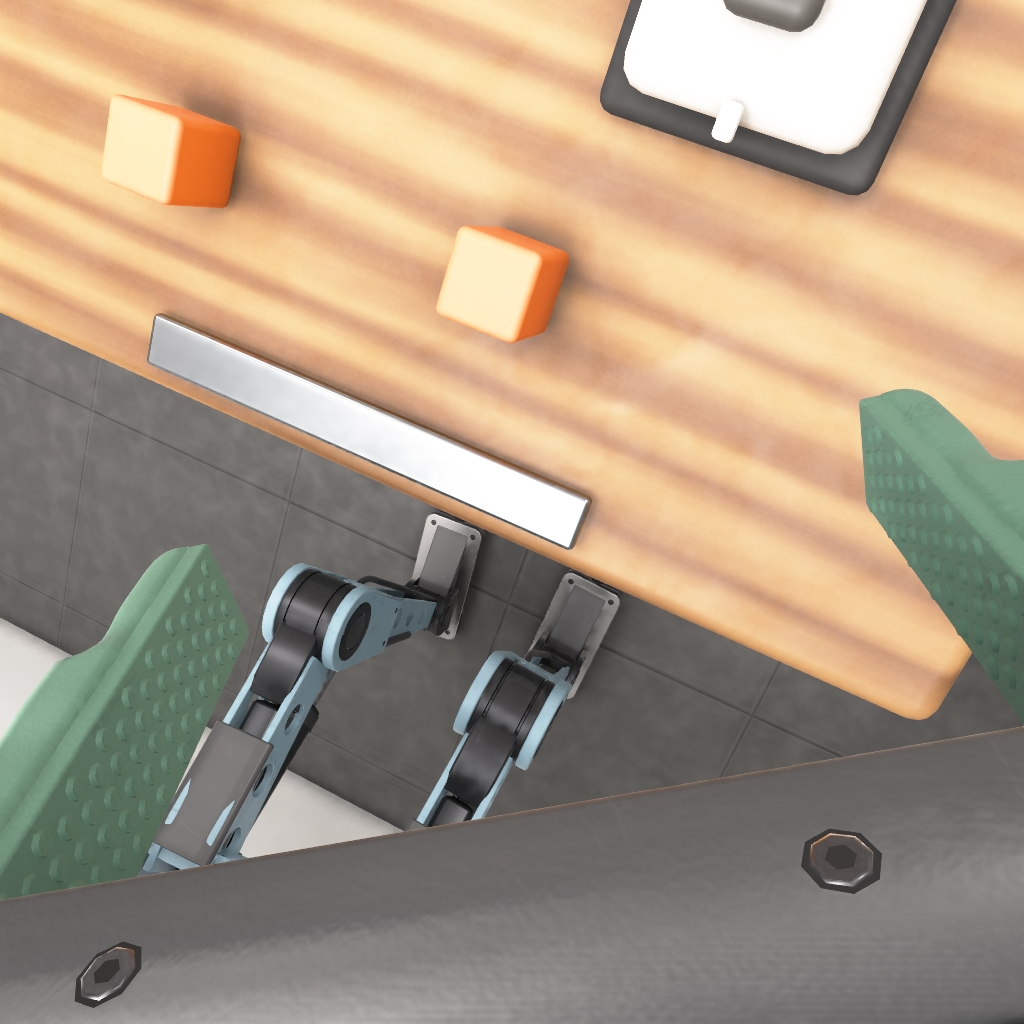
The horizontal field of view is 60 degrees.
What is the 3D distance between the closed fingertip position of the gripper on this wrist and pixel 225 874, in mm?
92

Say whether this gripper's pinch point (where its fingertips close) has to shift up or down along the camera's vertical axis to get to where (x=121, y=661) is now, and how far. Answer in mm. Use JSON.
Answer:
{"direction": "down", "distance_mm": 19}

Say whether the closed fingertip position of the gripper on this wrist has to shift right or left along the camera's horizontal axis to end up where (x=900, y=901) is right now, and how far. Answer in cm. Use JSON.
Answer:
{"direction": "right", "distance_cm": 2.0}

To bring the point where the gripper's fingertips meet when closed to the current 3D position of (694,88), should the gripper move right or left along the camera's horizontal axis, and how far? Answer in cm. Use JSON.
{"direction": "right", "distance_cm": 6.7}

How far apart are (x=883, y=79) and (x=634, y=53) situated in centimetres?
9.2

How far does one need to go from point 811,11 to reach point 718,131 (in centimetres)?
4.8

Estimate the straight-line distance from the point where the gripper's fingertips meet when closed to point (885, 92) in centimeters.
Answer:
27.3

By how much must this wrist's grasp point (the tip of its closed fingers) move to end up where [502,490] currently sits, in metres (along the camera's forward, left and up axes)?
(0.293, 0.008, 0.013)

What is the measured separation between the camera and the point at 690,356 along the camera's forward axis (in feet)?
1.334

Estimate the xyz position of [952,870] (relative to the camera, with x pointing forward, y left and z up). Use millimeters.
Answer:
(53, -26, -22)

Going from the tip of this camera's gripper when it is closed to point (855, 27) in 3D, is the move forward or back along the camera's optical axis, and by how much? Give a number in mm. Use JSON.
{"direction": "forward", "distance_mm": 165}

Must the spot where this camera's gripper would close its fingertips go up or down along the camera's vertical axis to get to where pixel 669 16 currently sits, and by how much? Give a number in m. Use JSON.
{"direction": "up", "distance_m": 0.189}

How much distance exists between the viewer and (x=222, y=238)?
0.465m

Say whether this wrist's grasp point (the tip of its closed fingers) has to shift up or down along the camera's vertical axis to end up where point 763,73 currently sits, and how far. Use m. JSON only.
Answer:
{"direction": "up", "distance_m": 0.165}

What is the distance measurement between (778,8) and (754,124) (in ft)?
0.136

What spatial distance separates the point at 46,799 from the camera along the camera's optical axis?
103 mm

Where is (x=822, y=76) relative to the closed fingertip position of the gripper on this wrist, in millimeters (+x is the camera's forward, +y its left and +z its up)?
(172, -110, 161)

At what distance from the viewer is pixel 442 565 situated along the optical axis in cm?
135.2

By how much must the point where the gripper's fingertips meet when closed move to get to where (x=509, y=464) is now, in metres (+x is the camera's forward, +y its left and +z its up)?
(0.290, 0.005, 0.026)

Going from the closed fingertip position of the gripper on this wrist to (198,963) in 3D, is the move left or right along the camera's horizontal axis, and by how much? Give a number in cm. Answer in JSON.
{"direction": "left", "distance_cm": 2.5}
